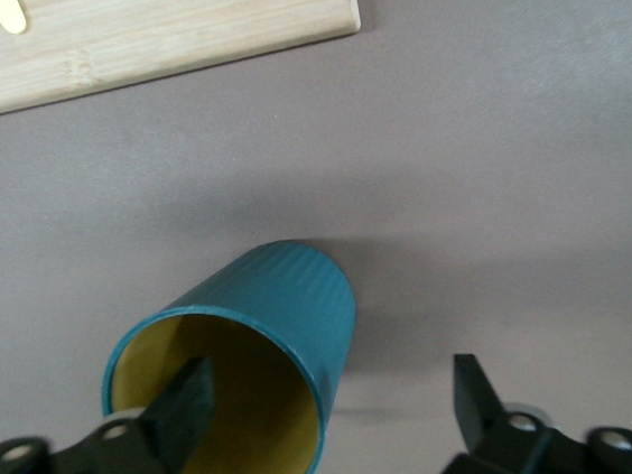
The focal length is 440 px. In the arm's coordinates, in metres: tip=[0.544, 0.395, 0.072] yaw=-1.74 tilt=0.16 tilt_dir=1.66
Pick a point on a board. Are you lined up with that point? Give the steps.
Board: at (123, 9)
Spot straight below the gripper: (332, 364)
Offset right in the picture ≈ -0.100 m
Offset up in the picture ≈ 0.143 m
Picture right, in the arm's axes = (cos(yaw), sin(yaw)) = (cos(-1.74), sin(-1.74)) = (-0.168, -0.986)
Picture up, in the arm's axes = (-sin(yaw), cos(yaw)) = (0.986, -0.168)
Move = offset right * picture right + offset up * picture up = -0.100 * (-0.168, -0.986) + 0.143 * (0.986, -0.168) = (0.158, 0.075) m
Target = tip + move = (0.544, 0.395) + (0.158, 0.075) = (0.702, 0.470) m
Distance to move = sqrt(0.158^2 + 0.075^2) = 0.175 m
Lined up (within 0.02 m)? 0.175 >= 0.02, so no
